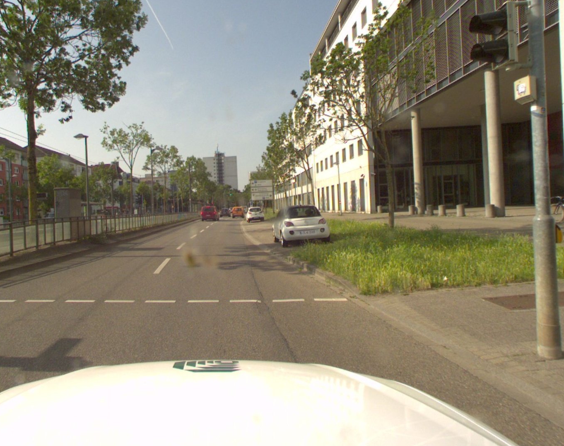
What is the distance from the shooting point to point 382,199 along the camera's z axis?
3818cm

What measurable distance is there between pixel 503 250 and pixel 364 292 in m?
3.57

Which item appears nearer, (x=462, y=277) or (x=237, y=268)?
(x=462, y=277)

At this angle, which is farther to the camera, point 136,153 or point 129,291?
point 136,153

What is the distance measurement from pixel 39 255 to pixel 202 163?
52053 millimetres

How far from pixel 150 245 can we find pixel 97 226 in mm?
2855

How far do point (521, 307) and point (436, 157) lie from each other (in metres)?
33.6

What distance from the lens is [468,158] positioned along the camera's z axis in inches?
1494

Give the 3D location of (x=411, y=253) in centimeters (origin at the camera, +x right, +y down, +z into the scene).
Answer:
(250, 59, 889)

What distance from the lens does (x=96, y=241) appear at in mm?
15918

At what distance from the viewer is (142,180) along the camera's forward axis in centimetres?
7441

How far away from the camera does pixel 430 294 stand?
22.6ft

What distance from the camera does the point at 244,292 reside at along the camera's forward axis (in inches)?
286

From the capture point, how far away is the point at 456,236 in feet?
37.4

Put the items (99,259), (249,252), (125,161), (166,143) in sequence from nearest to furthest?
(99,259) → (249,252) → (125,161) → (166,143)

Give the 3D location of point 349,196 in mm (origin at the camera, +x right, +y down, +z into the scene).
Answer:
(6278, -2705, 42580)

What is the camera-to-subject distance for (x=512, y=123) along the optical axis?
3830 centimetres

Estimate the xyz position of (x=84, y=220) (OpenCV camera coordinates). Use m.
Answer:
(-8.20, -0.07, 15.34)

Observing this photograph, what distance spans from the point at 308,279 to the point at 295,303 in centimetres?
182

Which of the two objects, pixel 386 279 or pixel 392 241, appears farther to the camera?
pixel 392 241

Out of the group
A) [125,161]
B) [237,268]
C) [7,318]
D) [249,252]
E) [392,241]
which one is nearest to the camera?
[7,318]

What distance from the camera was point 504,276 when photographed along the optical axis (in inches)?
282

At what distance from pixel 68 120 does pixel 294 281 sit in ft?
39.8
